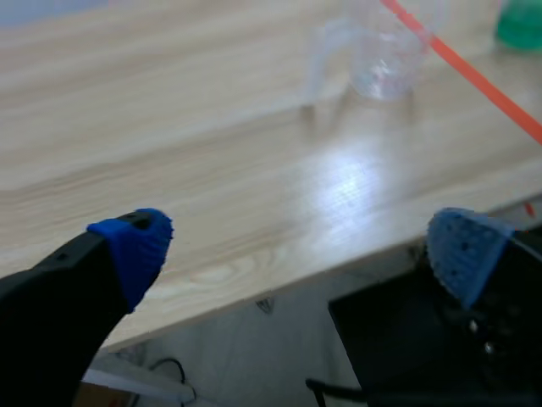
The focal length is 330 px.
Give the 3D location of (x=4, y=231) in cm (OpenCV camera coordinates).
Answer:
(-26.7, 2.2, 32.7)

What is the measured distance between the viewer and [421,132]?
35.3 centimetres

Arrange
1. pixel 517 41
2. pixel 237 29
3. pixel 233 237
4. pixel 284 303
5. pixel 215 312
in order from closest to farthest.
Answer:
pixel 215 312 → pixel 233 237 → pixel 517 41 → pixel 237 29 → pixel 284 303

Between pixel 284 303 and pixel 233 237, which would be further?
pixel 284 303

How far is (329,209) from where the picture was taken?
1.018 ft

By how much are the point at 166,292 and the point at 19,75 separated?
43.5cm

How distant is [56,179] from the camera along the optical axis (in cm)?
36.1

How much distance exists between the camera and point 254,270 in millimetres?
282

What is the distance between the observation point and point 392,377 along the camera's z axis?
0.433 m

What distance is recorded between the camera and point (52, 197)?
347 millimetres

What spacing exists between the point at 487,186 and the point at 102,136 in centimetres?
41.7

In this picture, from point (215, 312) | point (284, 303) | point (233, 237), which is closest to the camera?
point (215, 312)

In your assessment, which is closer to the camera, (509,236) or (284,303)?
(509,236)

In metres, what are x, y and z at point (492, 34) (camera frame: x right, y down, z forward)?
(0.291, -0.234, 0.438)

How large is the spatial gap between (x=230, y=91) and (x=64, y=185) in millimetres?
219

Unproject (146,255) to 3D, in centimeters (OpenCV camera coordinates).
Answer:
(-3.8, 1.4, 9.8)

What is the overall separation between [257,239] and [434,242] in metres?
0.203

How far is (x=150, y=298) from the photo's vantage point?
276mm

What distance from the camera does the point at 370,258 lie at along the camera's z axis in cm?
28.4

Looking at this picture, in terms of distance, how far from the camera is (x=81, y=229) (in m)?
0.321

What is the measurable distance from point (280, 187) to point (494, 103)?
0.262 meters

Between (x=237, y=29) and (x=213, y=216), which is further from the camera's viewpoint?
(x=237, y=29)

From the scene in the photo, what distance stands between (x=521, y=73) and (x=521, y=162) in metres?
0.146
